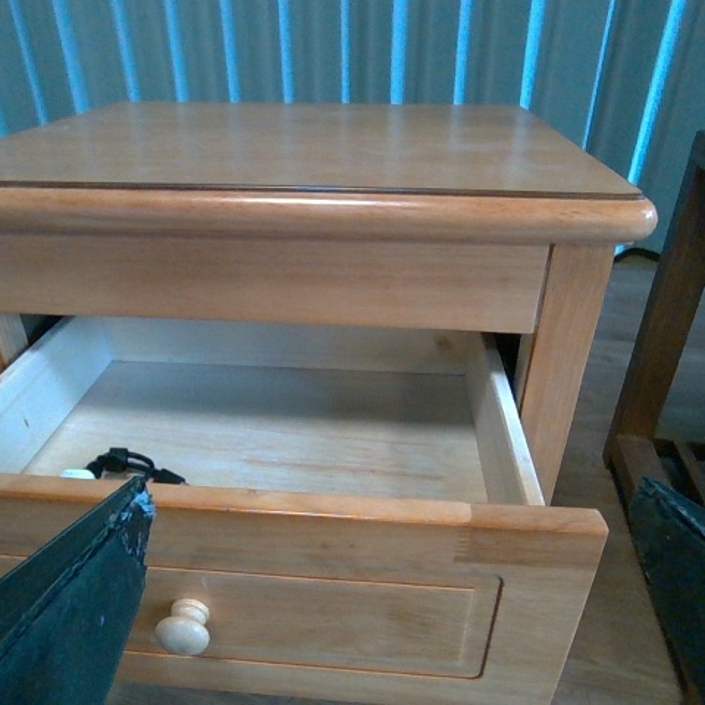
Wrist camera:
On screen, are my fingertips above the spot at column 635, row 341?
No.
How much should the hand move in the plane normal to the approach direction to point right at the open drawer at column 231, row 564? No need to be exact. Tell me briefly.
It's 2in left and 6in down.
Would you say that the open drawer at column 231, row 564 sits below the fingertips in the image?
Yes.
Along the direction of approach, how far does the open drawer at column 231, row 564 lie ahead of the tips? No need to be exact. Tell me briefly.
About 4in.
